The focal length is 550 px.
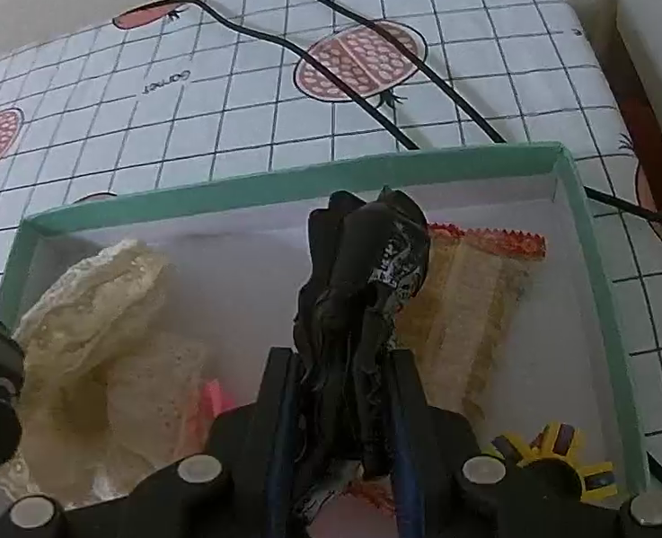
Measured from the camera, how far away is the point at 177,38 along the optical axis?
326 mm

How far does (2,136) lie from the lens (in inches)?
12.66

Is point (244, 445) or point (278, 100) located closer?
point (244, 445)

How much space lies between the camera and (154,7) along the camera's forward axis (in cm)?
35.4

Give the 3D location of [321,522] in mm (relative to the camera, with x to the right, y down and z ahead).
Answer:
(-3, 82, 165)

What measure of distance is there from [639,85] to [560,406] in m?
0.338

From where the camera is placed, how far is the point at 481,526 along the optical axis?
0.249ft

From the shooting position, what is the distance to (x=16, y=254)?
0.715 ft

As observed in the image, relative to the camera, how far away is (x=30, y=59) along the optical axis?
365 millimetres

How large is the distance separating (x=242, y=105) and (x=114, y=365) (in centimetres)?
16.0

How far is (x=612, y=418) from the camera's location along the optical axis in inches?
5.84

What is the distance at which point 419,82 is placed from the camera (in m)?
0.258

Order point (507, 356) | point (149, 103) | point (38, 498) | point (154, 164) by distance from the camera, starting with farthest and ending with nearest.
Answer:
point (149, 103)
point (154, 164)
point (507, 356)
point (38, 498)

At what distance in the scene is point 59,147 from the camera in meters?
0.297

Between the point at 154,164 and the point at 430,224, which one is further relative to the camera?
the point at 154,164

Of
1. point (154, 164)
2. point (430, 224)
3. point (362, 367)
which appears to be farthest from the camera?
point (154, 164)

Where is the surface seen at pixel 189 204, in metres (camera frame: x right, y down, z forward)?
(-0.057, -0.026, 0.218)

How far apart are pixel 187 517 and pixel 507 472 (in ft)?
0.165

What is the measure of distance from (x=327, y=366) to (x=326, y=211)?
0.047 meters

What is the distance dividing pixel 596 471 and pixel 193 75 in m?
0.284

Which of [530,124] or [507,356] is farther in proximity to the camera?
[530,124]

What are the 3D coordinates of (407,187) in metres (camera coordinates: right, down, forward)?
(0.028, -0.030, 0.202)

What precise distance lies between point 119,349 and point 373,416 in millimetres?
95
